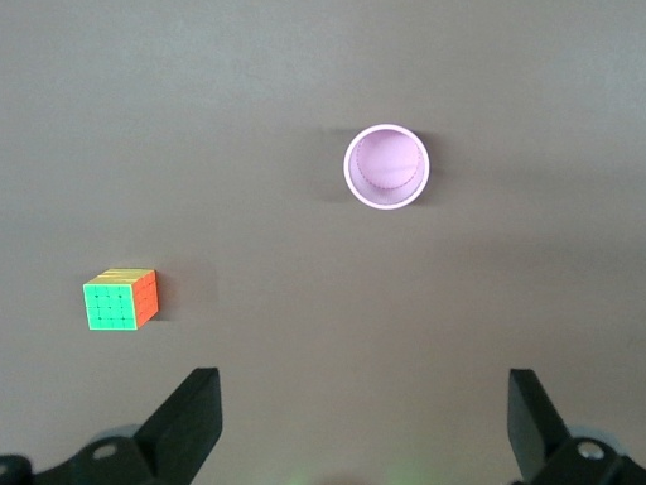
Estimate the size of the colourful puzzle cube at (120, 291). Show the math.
Physical size ≈ 7.7 cm
Endpoints: (120, 269), (120, 329)
Size in pixels = 329 - 269 = 60 px
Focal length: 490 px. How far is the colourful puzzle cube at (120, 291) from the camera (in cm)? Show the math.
Depth = focal length · physical size / size in pixels = 490 · 7.7 / 60 = 62.9 cm
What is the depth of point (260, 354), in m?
0.669
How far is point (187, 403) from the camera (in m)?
0.128
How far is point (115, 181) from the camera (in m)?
0.616
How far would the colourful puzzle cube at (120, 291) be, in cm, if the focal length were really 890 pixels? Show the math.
Depth = focal length · physical size / size in pixels = 890 · 7.7 / 60 = 114.2 cm
